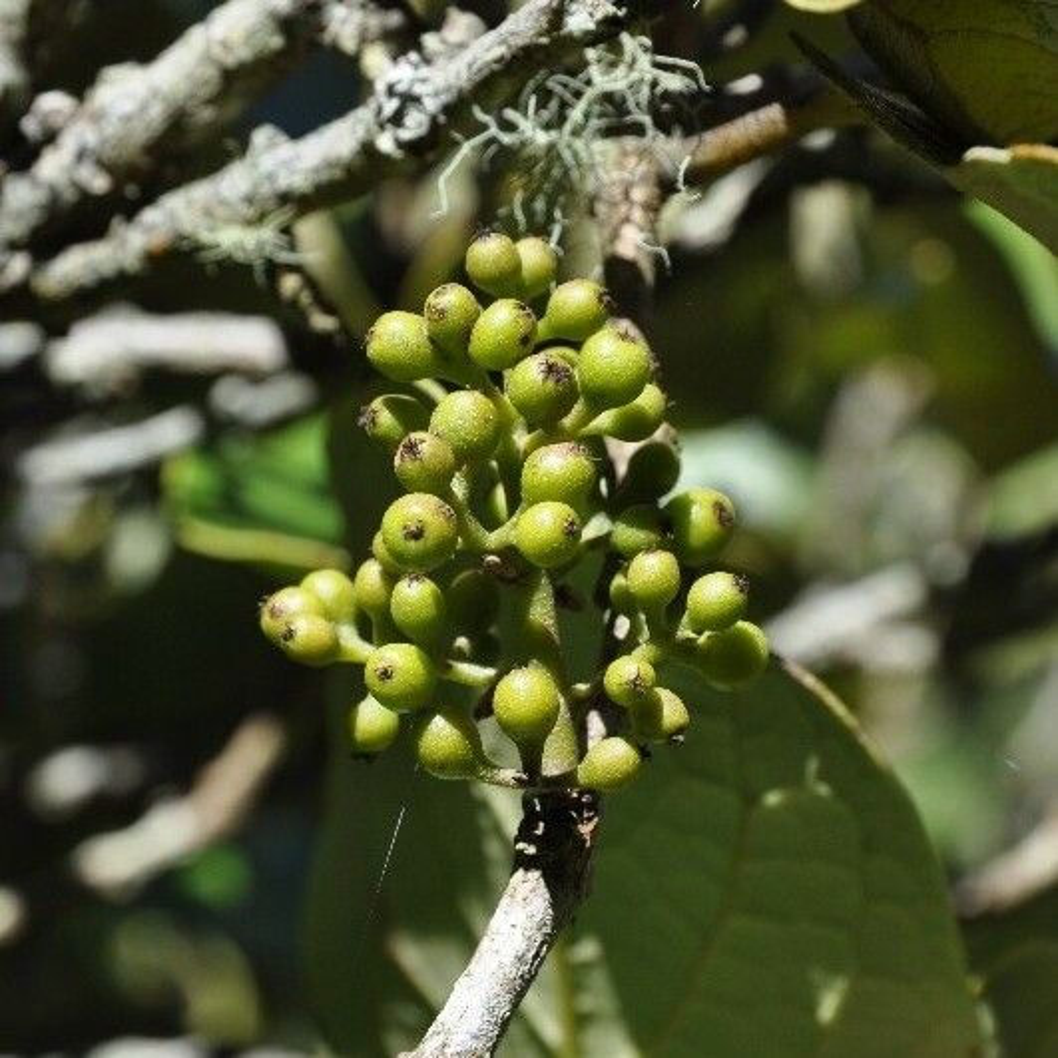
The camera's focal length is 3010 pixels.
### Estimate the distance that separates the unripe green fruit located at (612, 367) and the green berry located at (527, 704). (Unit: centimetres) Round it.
It comes to 3 cm.

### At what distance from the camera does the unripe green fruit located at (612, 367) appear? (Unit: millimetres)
Roughly 250 mm.

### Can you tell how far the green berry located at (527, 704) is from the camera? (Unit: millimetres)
Its depth is about 242 mm.

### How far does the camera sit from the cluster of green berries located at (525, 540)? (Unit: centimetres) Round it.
The depth is 25 cm.

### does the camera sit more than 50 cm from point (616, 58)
No.

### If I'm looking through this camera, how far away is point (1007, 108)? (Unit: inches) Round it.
10 in or so.

